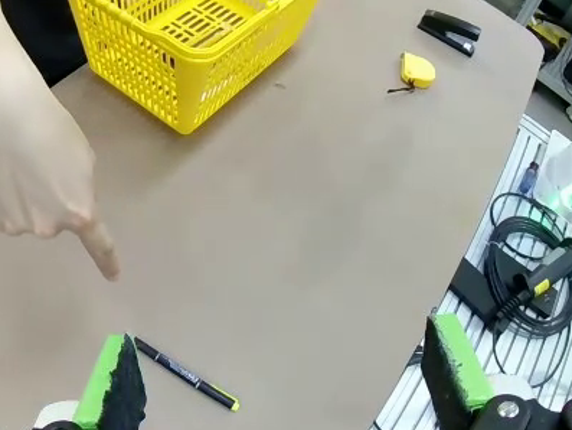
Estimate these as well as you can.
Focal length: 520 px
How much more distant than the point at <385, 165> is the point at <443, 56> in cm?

16.4

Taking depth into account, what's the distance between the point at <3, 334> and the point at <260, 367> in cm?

28.3

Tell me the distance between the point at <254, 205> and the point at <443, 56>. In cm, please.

49.5

